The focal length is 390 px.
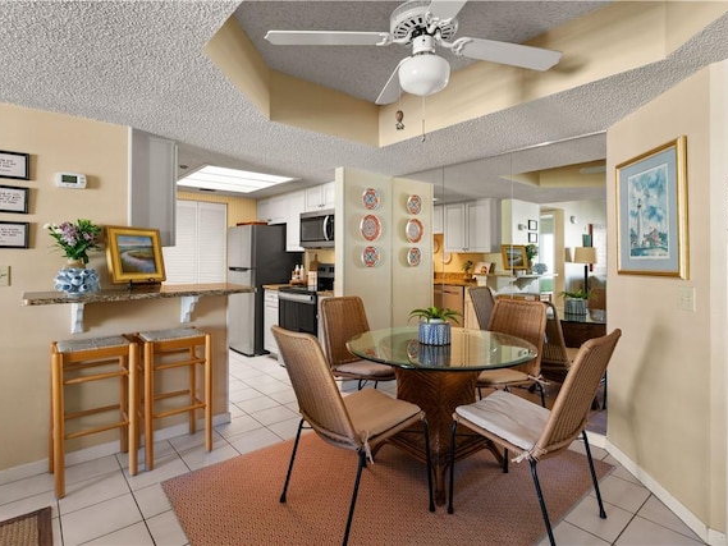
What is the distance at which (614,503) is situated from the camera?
1.99 metres

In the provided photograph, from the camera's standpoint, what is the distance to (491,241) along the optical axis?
368 centimetres

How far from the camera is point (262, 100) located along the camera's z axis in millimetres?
2522

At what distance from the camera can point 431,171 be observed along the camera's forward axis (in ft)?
12.9

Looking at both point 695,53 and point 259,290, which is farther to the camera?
point 259,290

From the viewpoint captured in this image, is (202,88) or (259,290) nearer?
(202,88)

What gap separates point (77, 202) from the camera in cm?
253

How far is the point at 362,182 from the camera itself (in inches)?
152

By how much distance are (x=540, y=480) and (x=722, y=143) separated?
1.93 m

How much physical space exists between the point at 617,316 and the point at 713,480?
3.29 ft

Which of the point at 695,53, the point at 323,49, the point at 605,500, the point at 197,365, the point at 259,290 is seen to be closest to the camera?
the point at 695,53

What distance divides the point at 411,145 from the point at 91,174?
7.48 feet

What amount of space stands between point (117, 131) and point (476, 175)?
2.94m

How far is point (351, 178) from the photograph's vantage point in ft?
12.4

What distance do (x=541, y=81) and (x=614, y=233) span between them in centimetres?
109

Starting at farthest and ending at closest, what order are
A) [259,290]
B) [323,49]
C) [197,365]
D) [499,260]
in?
[259,290]
[499,260]
[197,365]
[323,49]

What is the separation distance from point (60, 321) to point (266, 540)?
1.85 m

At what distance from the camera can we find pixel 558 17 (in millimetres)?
2023

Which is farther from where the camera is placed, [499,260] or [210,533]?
[499,260]

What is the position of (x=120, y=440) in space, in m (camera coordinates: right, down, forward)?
(-1.62, 1.12, 2.62)

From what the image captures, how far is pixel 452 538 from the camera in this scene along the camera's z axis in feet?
5.72

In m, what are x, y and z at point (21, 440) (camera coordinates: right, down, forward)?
(-2.03, 0.99, 2.35)

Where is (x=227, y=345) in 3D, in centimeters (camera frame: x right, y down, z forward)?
(-108, 58, 309)
